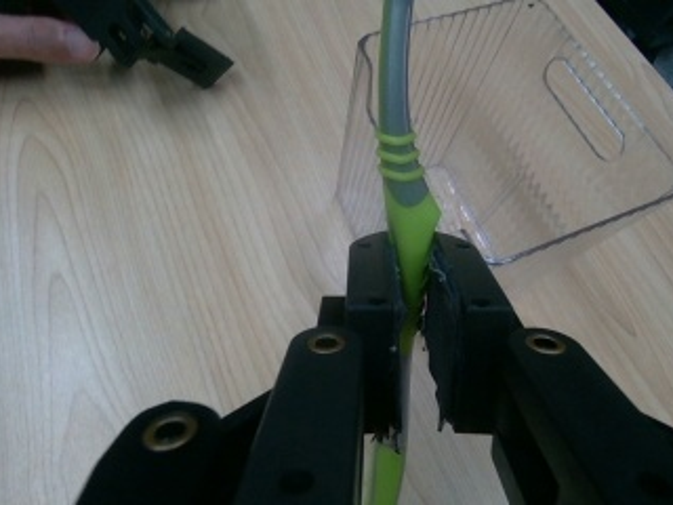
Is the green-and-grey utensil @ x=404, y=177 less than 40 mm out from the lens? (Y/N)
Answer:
N.
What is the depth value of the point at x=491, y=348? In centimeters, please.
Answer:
7.6 cm.
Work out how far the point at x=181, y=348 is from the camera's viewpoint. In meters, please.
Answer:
0.224 m.
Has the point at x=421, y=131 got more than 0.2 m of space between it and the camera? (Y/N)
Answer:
Y.
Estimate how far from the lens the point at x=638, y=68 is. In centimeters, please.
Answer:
38.3 cm.
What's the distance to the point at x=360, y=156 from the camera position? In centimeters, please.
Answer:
22.8 cm.
